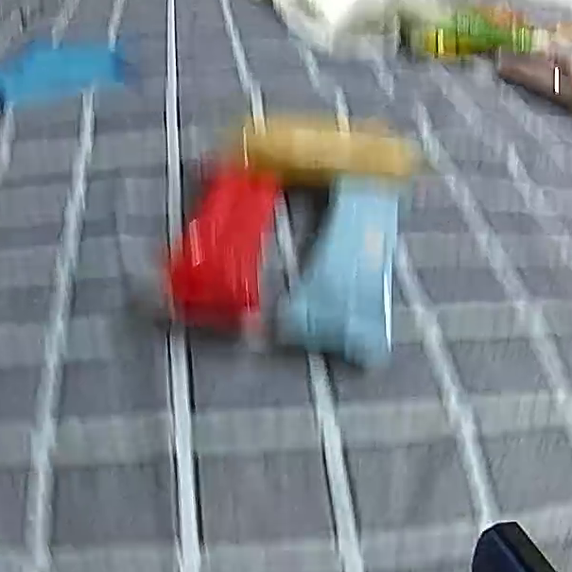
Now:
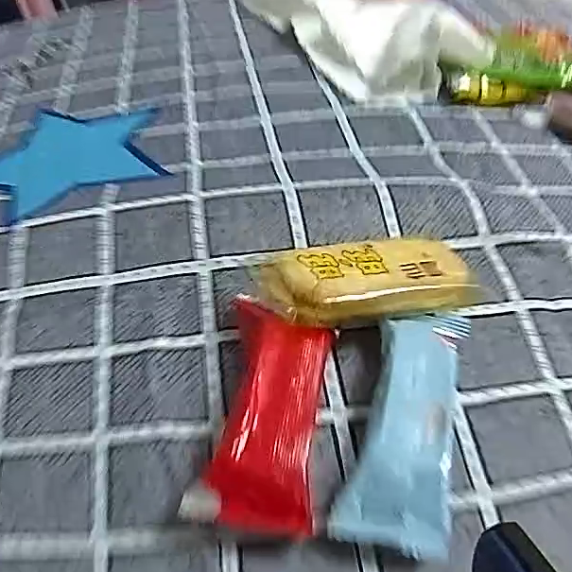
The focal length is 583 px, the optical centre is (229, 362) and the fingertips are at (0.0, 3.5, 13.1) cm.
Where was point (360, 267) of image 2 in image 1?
[314, 135]
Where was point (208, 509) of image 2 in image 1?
[162, 307]
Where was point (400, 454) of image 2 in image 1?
[344, 271]
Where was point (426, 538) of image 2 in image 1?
[370, 332]
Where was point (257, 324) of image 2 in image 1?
[217, 180]
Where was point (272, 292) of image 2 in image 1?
[233, 156]
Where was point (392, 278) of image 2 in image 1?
[341, 144]
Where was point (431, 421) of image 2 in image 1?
[373, 243]
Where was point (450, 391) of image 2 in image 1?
[392, 228]
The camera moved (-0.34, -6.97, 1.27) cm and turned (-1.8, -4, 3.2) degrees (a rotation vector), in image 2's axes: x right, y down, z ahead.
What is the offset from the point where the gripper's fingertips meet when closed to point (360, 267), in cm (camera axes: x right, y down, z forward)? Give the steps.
In image 1: (314, 135)
Lens distortion: too large to triangulate
Estimated depth ≈ 20.9 cm
Right of the camera = (x - centre x) × depth / focal length = (360 - 229) × 20.9 / 583 = 4.7 cm
Down from the camera = (y - centre y) × depth / focal length = (267 - 362) × 20.9 / 583 = -3.4 cm
From the fingertips = (right, down, depth) - fingertips = (4.7, -3.4, 20.9) - (0.0, 3.5, 13.1) = (4.7, -6.9, 7.8) cm
If I closed now, would that point be between the fingertips? no
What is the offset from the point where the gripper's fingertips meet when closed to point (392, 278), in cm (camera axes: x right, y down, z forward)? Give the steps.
In image 1: (341, 144)
Lens distortion: too large to triangulate
Estimated depth ≈ 20.5 cm
Right of the camera ≈ 6.0 cm
Down from the camera ≈ -3.1 cm
From the fingertips = (right, down, depth) - fingertips = (6.0, -3.1, 20.5) - (0.0, 3.5, 13.1) = (6.0, -6.6, 7.4) cm
If I closed now, would that point be between the fingertips? no
